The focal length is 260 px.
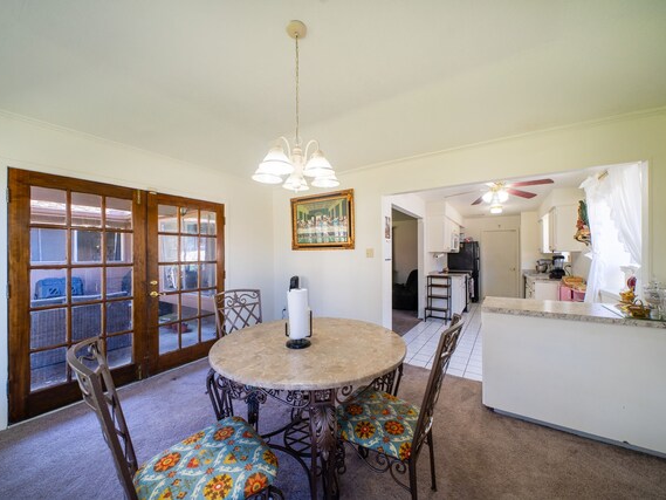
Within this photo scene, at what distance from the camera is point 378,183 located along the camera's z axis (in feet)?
10.2

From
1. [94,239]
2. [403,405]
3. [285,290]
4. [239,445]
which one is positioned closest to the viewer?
[239,445]

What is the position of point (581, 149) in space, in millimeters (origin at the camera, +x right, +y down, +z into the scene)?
(2007, -813, 2038)

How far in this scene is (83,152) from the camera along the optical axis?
2322 mm

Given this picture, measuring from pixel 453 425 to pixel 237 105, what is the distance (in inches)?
117

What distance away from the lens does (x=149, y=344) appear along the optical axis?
2705 millimetres

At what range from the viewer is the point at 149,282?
272cm

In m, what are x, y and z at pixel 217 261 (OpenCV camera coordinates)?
(-1.45, 0.15, 3.29)

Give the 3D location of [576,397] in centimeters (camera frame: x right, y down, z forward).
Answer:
(174, 105, 180)

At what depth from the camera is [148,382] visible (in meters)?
2.63

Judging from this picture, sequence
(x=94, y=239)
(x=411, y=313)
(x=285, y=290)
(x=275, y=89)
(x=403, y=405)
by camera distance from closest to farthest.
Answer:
(x=403, y=405), (x=275, y=89), (x=94, y=239), (x=285, y=290), (x=411, y=313)

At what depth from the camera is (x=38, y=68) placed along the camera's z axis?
166cm

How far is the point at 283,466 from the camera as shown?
158 centimetres

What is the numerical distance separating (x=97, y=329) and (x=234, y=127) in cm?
223

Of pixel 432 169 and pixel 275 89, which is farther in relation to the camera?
pixel 432 169

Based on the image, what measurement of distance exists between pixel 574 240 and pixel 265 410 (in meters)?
4.60

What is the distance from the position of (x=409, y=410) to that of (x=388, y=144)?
7.53ft

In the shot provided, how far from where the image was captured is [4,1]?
4.15ft

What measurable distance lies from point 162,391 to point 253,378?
1.96m

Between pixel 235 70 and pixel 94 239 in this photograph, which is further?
pixel 94 239

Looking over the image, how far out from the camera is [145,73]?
1721 mm

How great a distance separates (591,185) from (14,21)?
4.95 m

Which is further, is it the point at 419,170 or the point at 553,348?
the point at 419,170
